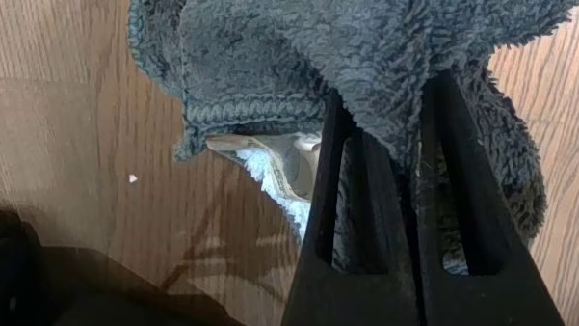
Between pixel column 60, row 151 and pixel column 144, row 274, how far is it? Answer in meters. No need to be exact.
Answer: About 0.14 meters.
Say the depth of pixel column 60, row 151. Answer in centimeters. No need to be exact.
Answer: The depth is 54 centimeters.
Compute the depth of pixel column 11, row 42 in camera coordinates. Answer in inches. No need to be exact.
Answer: Somewhere near 19 inches.
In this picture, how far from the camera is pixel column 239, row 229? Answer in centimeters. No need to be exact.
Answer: 55 centimeters or so.
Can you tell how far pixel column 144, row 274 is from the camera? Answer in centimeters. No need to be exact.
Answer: I'd estimate 59 centimeters.
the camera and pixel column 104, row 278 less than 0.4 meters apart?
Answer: No.
